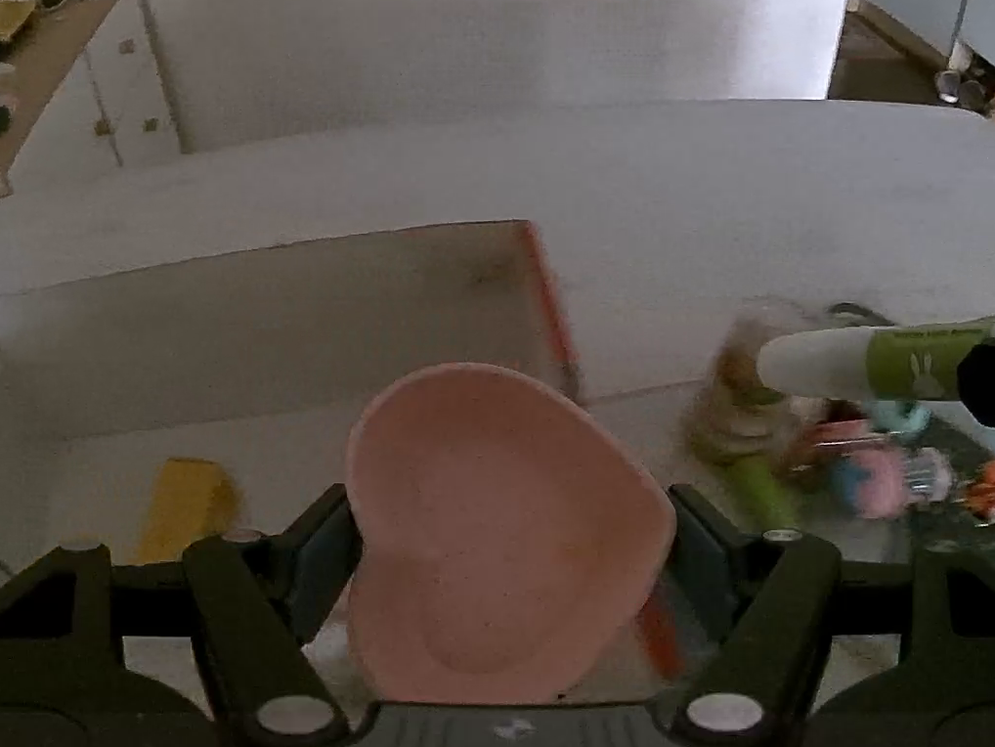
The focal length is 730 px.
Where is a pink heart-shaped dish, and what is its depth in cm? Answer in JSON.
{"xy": [500, 534], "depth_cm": 14.4}
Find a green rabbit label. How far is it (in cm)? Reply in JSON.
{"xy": [911, 358], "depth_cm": 14.6}
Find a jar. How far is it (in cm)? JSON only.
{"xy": [735, 397], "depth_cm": 31.6}
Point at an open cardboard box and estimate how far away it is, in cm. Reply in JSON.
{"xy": [285, 299], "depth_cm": 32.2}
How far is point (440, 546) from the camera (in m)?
0.142
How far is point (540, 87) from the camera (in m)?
1.262
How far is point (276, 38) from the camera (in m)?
1.087
